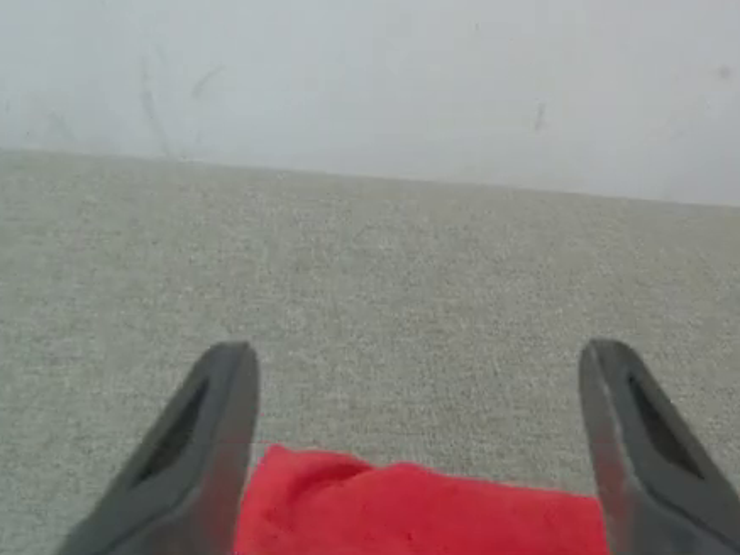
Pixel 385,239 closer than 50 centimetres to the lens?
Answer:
yes
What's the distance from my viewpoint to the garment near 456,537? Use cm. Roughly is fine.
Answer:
22 centimetres
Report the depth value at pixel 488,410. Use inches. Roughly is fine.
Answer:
11 inches
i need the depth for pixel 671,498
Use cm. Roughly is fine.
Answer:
7 centimetres
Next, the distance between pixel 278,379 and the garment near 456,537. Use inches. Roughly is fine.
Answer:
4 inches
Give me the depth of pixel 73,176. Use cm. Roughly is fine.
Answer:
41 centimetres
